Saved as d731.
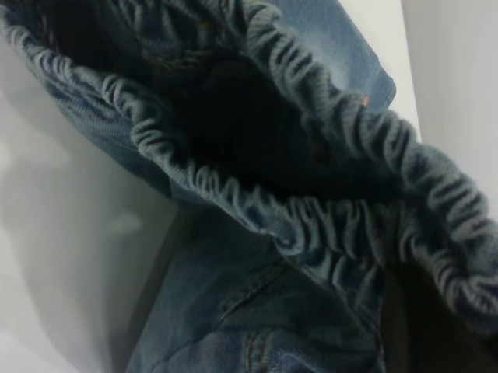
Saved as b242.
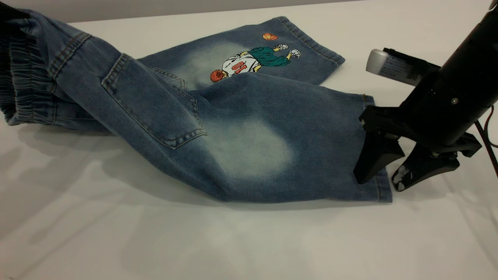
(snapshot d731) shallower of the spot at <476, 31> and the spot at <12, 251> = The spot at <12, 251>.
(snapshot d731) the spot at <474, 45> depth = 61 cm.
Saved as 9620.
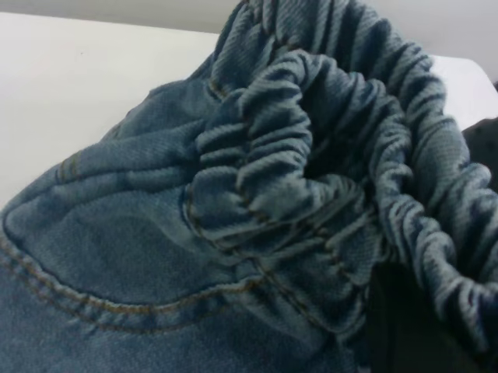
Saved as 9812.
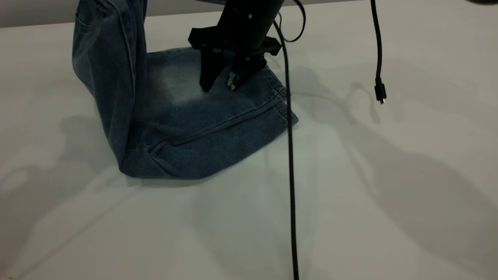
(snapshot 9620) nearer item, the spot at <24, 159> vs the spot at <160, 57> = The spot at <24, 159>.
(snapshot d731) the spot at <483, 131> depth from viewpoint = 71 cm.
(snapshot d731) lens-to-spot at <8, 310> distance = 24 cm.
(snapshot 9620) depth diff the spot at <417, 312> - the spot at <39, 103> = -25 cm.
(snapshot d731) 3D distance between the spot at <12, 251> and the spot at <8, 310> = 3 cm.
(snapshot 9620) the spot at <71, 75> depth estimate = 37 cm.
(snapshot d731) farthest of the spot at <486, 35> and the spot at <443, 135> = The spot at <443, 135>.
